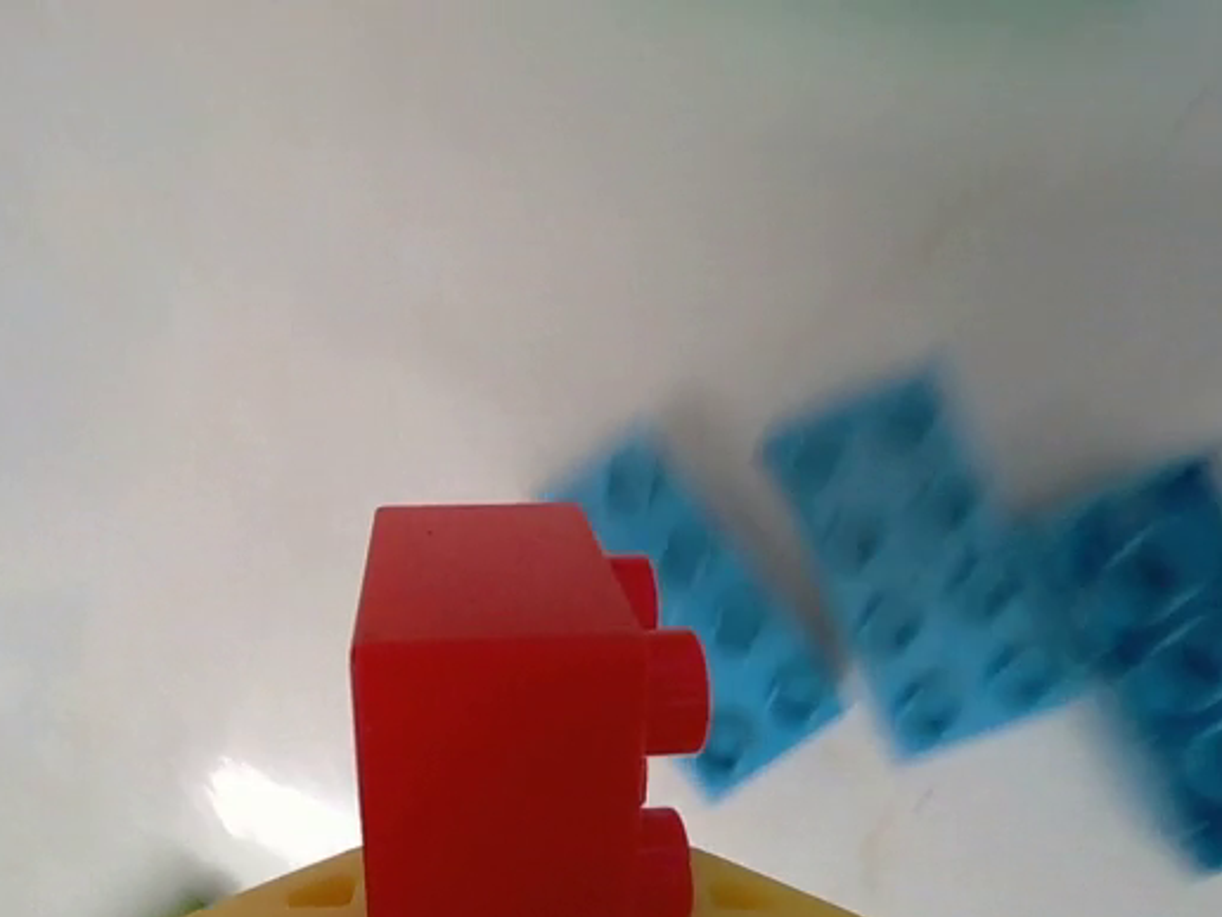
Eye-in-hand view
Input: Which has fewer pixel columns between it and the image's right edge: the red lego located at <519, 685> or the blue brick located at <770, 681>? Answer in JSON.
Output: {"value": "the blue brick"}
Input: If the blue lego located at <946, 614> slid steadily rightward across the picture while the red lego located at <519, 685> stayed put, would their side-to-side gap shrink at first? Answer in JSON.
Output: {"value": "no"}
Input: As a diptych made by cutting this image in two, which panel omits the blue lego located at <946, 614>, left or right? Answer in JSON.
Output: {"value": "left"}
